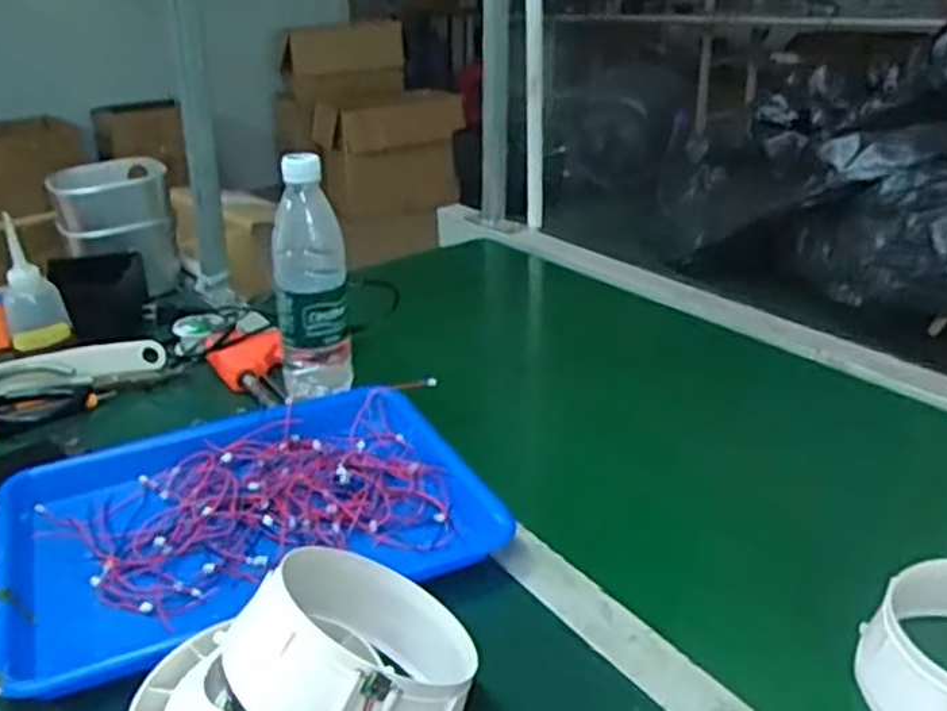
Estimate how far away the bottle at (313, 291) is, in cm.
76.0
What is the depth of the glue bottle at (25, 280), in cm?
86.0
